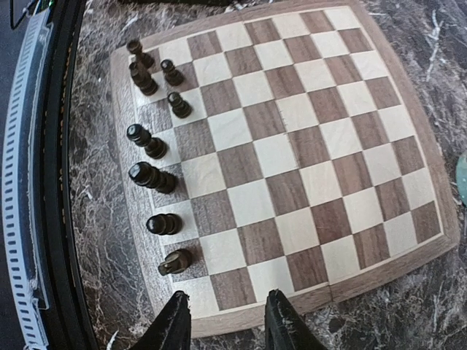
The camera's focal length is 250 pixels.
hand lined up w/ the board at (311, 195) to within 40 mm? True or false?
false
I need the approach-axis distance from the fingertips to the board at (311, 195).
about 9.8 cm
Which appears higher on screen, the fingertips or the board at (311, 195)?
the board at (311, 195)
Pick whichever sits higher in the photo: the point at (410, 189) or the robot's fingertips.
the point at (410, 189)
